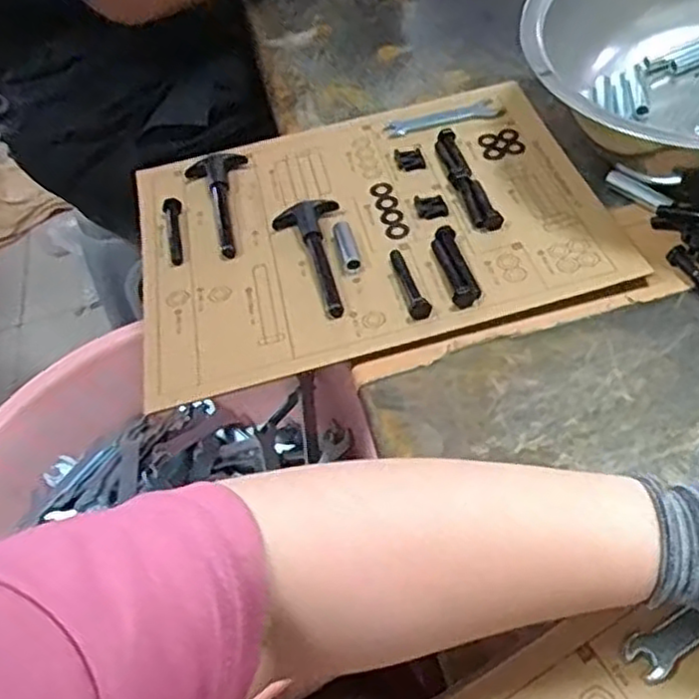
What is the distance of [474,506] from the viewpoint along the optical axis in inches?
10.81

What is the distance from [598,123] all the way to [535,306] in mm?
181

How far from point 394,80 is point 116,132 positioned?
369 millimetres

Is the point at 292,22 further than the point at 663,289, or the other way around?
the point at 292,22

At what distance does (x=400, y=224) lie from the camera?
60.5cm

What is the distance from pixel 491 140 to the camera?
663 mm

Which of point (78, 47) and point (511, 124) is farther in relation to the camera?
point (78, 47)

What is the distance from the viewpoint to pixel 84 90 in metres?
0.906

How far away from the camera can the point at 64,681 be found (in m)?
0.201

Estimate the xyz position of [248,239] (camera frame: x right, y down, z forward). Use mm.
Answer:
(-83, -95, 623)

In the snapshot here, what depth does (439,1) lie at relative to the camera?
0.882m

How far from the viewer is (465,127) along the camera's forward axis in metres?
0.676

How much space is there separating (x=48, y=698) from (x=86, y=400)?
53.0cm

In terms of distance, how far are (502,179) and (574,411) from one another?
0.252 meters

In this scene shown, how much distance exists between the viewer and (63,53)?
2.892 ft

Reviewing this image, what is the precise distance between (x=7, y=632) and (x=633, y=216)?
518 millimetres

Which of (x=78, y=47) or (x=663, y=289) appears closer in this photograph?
(x=663, y=289)

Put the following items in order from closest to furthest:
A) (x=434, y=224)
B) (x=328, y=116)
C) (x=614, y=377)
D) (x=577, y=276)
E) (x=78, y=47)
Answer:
(x=614, y=377) → (x=577, y=276) → (x=434, y=224) → (x=328, y=116) → (x=78, y=47)

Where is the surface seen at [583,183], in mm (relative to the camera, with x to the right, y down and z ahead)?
(206, -145, 600)

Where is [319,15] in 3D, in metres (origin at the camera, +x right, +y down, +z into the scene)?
(-0.035, -0.433, 0.932)

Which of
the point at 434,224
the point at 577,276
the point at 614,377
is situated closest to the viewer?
the point at 614,377

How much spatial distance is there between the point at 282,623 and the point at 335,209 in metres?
0.431

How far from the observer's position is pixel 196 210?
66.2cm
